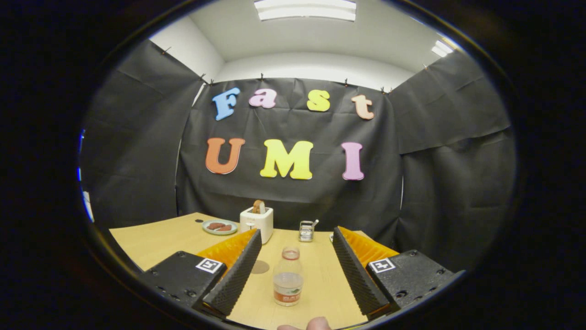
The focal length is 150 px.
Input: Looking at this photo, what's the depth of the square black-and-white fiducial marker sticker seen at (209,265)? (Unit: centimetres)
Output: Approx. 6.2 cm
Input: depth of pixel (175,179)
(Unit: centimetres)
Output: Approx. 96.8 cm
Input: how far away is pixel (298,255) from the camera in this shot
(Unit: centimetres)
Output: Approx. 23.8 cm
Input: Pixel (275,143) from the square black-and-white fiducial marker sticker seen at (209,265), distance? (Unit: centimetres)
Output: Approx. 100.8 cm
Input: What's the range from the camera to pixel (266,264)? (Unit: centimetres)
Output: Approx. 41.7 cm
Input: What depth does the camera see pixel (275,143) at? (Unit: centimetres)
Output: Approx. 102.4 cm
